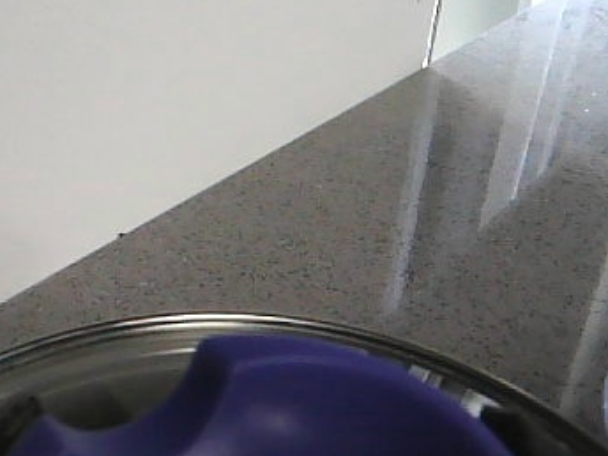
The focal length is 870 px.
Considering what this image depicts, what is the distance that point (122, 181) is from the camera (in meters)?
0.451

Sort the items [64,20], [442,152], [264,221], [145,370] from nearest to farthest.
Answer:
[145,370]
[64,20]
[264,221]
[442,152]

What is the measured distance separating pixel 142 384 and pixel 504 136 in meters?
0.489

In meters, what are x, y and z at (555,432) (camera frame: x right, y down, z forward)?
(0.046, 0.037, 0.163)

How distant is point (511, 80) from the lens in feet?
2.327

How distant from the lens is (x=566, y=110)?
67.0cm

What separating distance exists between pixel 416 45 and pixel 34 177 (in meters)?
0.381

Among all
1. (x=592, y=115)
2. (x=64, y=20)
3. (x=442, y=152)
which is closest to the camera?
(x=64, y=20)

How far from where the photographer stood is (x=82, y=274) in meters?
0.435

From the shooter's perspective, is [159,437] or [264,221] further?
[264,221]

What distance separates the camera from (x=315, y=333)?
0.620 ft

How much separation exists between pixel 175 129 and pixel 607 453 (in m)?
0.354

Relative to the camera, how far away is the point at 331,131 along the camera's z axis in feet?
1.970

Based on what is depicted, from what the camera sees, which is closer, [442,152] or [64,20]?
[64,20]

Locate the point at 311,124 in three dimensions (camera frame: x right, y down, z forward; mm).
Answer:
(5, -71, 597)

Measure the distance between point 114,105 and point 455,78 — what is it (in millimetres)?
357

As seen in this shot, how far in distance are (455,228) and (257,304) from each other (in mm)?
143

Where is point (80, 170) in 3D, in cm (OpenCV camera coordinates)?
(-10.9, -2.8, 42.0)

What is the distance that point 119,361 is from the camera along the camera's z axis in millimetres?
178

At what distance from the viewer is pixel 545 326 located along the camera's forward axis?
443mm

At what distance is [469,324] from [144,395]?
28.9 cm

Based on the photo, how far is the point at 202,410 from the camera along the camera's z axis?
3.74 inches

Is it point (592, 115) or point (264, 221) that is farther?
point (592, 115)
